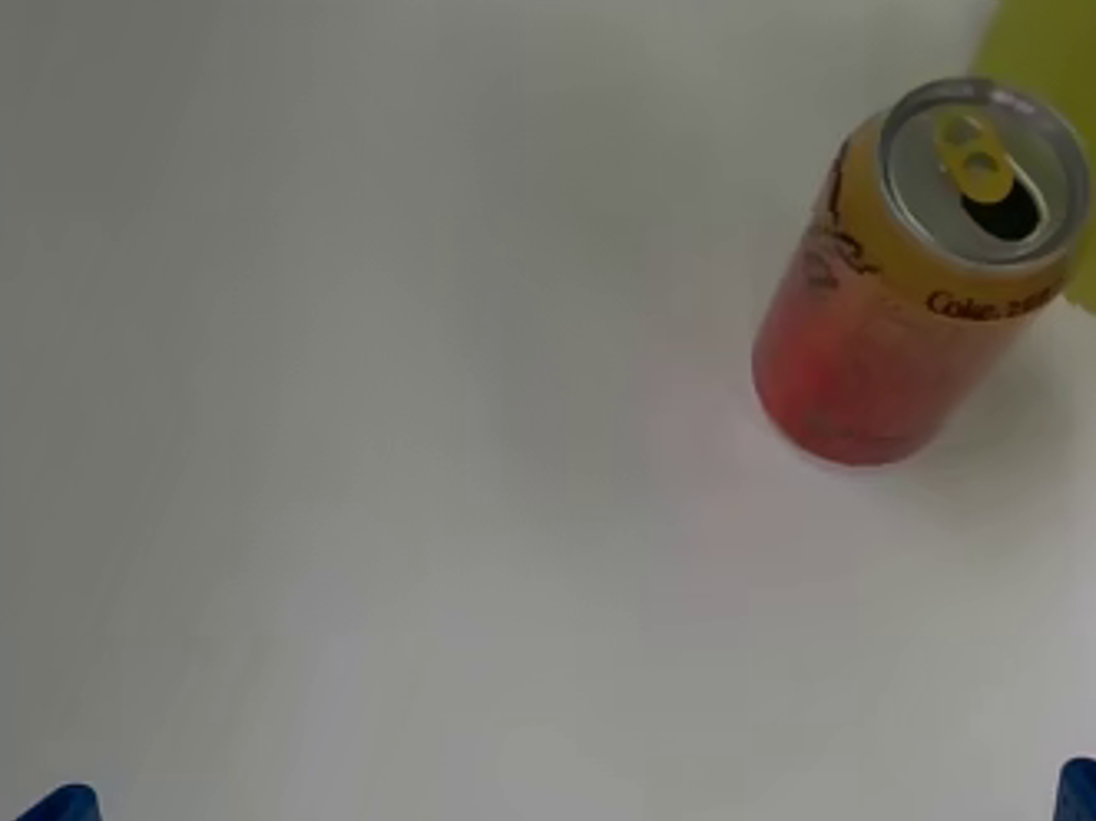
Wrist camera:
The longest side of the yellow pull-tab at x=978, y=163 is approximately 2.3 centimetres.
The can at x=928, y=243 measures 6.0 centimetres across.
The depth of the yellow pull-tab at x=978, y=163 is 30.5 centimetres.
